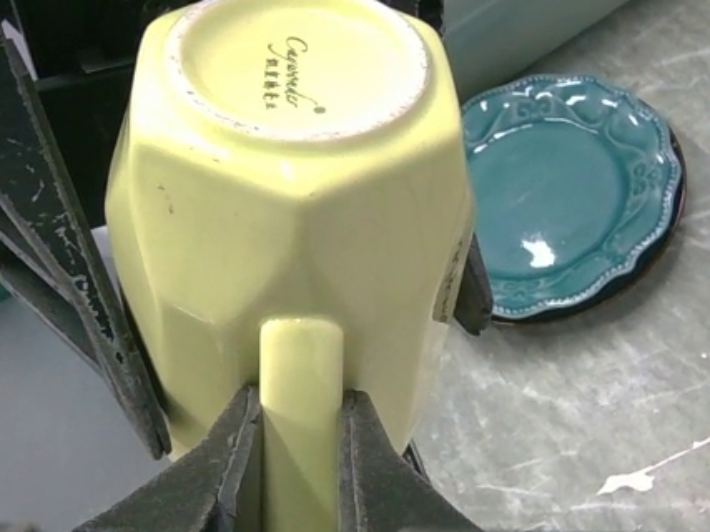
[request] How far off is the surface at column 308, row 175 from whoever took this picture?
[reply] I'd say 0.118 m.
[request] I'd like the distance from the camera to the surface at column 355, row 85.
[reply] Estimated at 0.132 m.
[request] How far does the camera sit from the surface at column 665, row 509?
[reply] Close to 0.445 m.
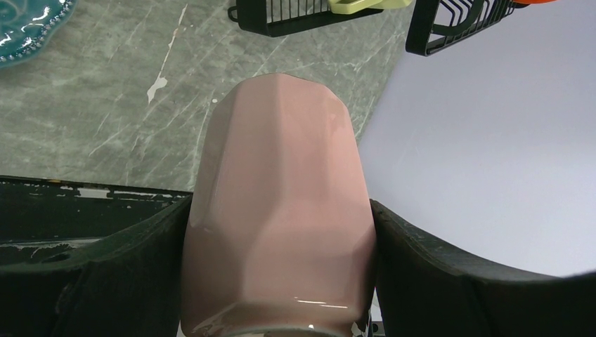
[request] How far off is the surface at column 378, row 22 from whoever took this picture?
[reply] I'd say 0.652 m.
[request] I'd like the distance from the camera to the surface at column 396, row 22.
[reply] Estimated at 0.717 m.
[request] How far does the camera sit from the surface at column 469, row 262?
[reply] Close to 0.073 m.
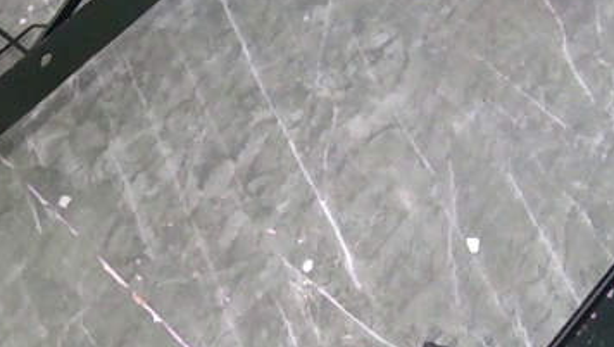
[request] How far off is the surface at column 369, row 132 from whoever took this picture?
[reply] I'd say 0.481 m.
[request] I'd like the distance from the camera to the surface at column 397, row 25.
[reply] Estimated at 0.525 m.
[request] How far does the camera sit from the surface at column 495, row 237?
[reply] Close to 0.472 m.
